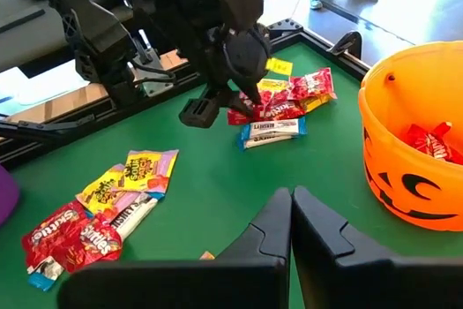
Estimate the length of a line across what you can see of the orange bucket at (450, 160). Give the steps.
Actual size ≈ 18.9 cm
Edges: (450, 42), (450, 229)
Apparent size = 229 - 42 = 187 px
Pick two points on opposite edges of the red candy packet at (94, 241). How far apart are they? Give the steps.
Actual size ≈ 7.9 cm
Edges: (55, 258), (117, 232)
Apparent size = sqrt((117 - 55)^2 + (258 - 232)^2) = 67 px
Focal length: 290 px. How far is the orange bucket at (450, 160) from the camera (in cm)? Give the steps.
Depth = focal length * actual size / apparent size = 290 * 18.9 / 187 = 29.3 cm
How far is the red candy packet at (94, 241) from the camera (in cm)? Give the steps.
Depth = focal length * actual size / apparent size = 290 * 7.9 / 67 = 34.2 cm
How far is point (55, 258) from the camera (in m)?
0.346
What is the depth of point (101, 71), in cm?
45.1
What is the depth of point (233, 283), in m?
0.034
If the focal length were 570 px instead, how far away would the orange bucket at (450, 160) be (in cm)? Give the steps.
Depth = focal length * actual size / apparent size = 570 * 18.9 / 187 = 57.6 cm
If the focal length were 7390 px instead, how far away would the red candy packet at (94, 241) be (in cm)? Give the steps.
Depth = focal length * actual size / apparent size = 7390 * 7.9 / 67 = 871.4 cm
